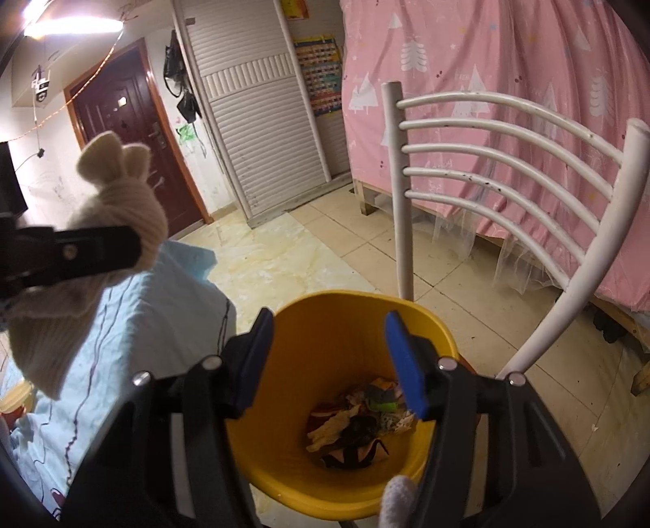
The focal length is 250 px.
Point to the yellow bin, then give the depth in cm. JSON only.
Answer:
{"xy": [345, 308], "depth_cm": 29.1}

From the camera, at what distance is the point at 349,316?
297 millimetres

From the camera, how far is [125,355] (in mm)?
129

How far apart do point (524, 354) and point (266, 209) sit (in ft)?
6.228

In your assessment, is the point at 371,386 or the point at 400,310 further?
the point at 371,386

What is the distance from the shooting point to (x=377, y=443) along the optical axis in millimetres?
294

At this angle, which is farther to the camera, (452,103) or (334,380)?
(452,103)

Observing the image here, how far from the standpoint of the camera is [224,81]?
4.203ft

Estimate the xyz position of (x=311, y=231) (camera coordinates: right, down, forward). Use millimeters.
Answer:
(-117, -162, 1661)

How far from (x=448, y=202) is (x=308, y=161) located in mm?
1739

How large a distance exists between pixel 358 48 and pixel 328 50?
0.781 metres

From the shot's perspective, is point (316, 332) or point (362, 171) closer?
point (316, 332)

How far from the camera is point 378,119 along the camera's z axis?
1110mm

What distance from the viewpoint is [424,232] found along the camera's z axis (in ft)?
4.426

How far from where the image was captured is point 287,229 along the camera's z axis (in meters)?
1.769

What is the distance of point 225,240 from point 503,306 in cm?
190.4

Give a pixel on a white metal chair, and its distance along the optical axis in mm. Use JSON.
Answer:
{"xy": [507, 162], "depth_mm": 211}

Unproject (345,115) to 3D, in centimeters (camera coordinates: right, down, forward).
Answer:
(9.6, -81.4, 128.8)

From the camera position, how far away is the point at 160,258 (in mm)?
245
